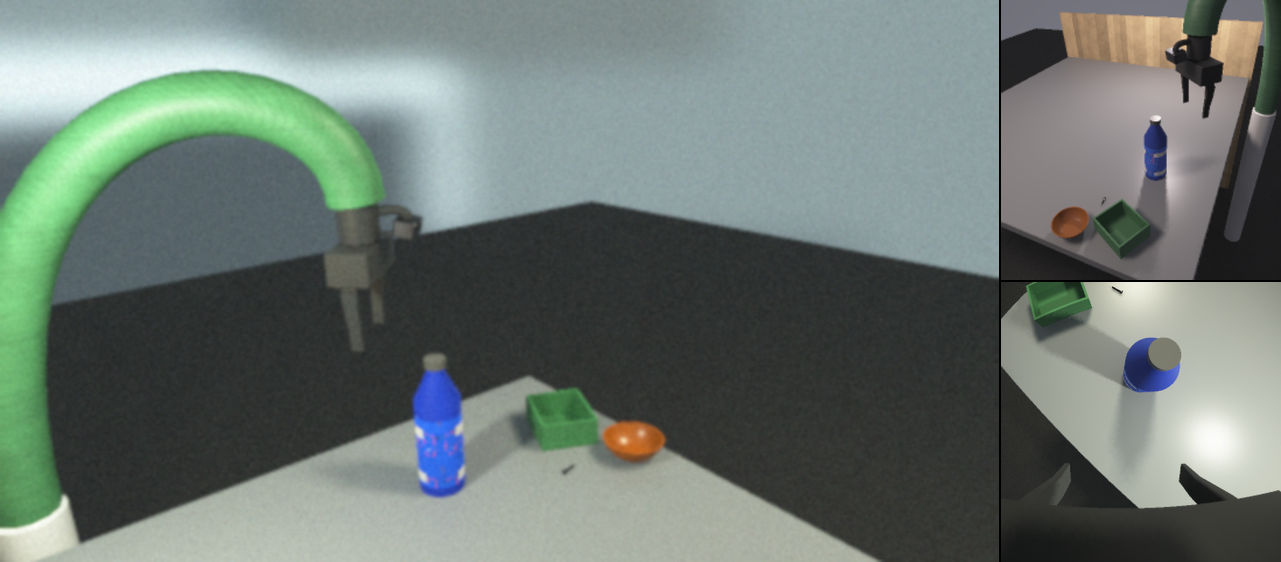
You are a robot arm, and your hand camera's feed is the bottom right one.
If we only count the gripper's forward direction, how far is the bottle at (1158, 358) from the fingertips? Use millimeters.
approx. 17 millimeters
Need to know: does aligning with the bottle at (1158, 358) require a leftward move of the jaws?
no
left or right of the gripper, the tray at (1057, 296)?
left
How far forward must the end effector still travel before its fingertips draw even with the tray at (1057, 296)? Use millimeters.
approx. 218 millimeters
